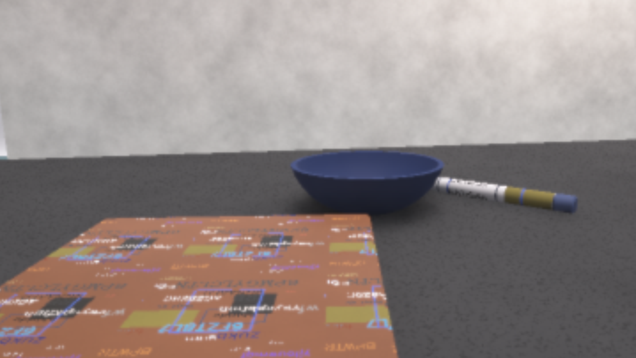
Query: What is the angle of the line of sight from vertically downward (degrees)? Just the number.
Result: 78
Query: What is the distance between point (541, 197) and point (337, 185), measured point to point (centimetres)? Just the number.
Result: 12.4
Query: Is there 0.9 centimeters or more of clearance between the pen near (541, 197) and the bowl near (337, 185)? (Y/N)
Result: Y.
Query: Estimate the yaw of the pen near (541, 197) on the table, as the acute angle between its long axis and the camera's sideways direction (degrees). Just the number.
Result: 42
